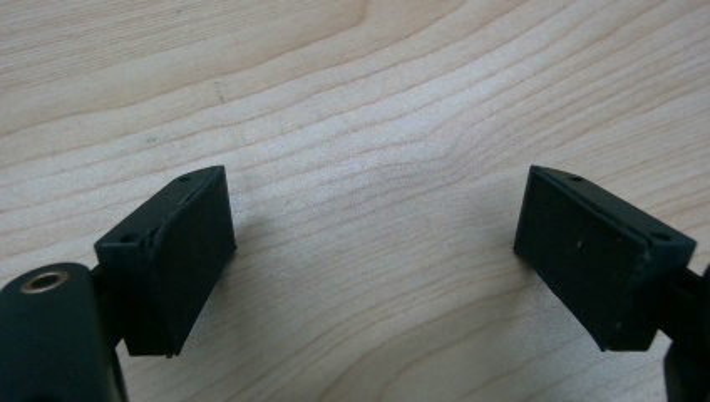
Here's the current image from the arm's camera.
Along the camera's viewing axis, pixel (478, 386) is 9.2 cm out.
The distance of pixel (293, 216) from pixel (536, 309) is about 7.3 cm.
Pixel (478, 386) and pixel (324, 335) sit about 4.1 cm from each other.
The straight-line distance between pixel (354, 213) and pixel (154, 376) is 6.7 cm.
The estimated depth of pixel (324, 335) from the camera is 9.6 cm.
